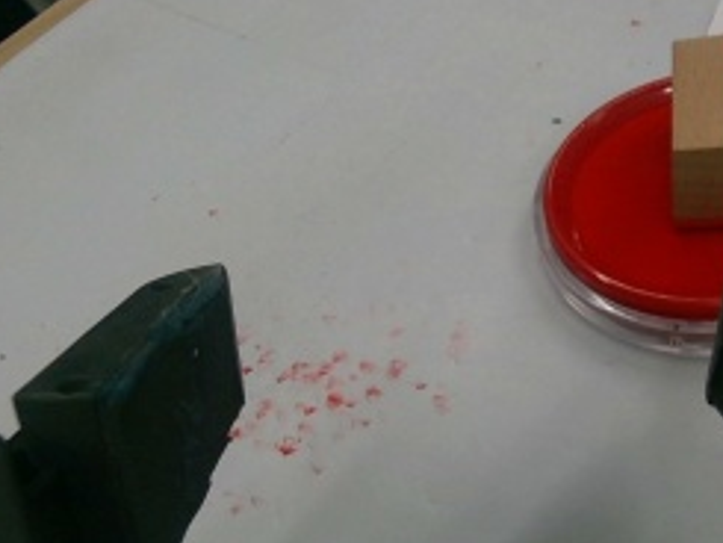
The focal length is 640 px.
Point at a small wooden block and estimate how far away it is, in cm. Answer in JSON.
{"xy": [715, 131], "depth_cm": 12.5}
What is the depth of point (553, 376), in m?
0.15
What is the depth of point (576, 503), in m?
0.13
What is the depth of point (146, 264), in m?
0.22
